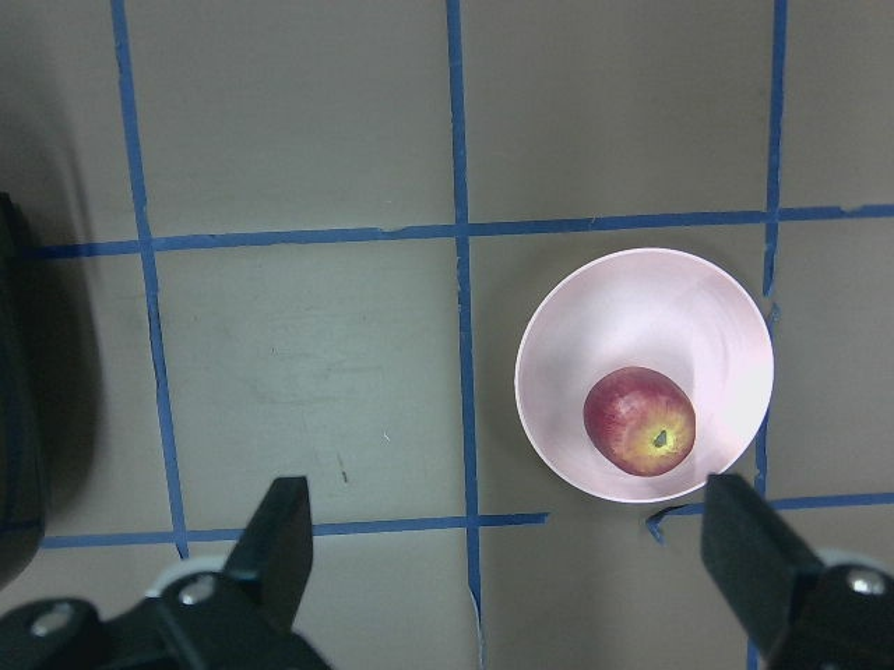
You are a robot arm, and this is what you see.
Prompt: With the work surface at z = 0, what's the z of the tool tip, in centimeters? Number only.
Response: 35.4

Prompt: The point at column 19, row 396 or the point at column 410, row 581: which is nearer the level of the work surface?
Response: point at column 410, row 581

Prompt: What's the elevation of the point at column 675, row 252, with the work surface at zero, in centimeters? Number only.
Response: 2.8

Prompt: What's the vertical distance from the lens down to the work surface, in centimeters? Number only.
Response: 50.4

